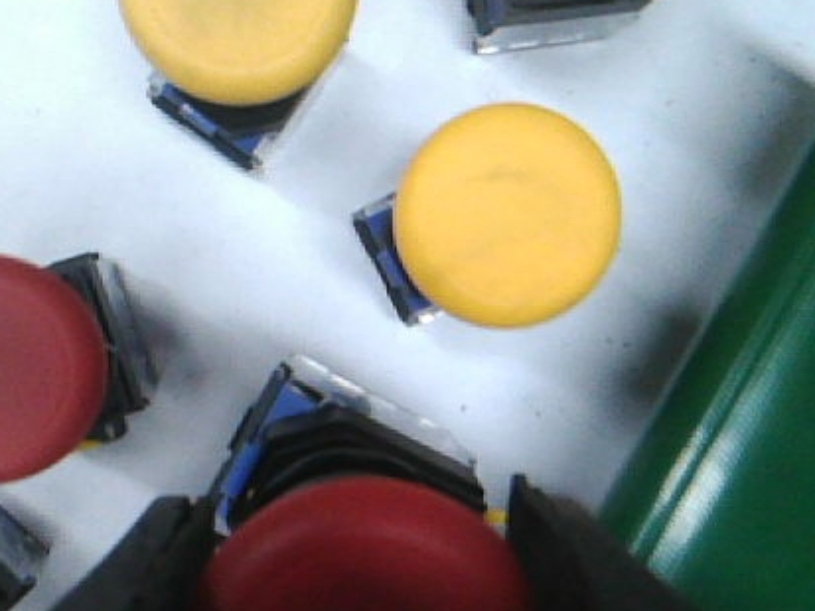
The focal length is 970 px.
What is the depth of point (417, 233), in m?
0.161
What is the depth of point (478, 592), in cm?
10.4
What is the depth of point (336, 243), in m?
0.234
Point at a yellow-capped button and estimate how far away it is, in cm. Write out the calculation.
Location: (506, 202)
Edge pixels: (458, 316), (558, 115)
Size in the image = √((558 − 458)² + (316 − 115)²) = 225 px
Actual size ≈ 3.7 cm
Distance from the camera = focal length × actual size / size in the image = 970 × 3.7 / 225 = 16.0 cm
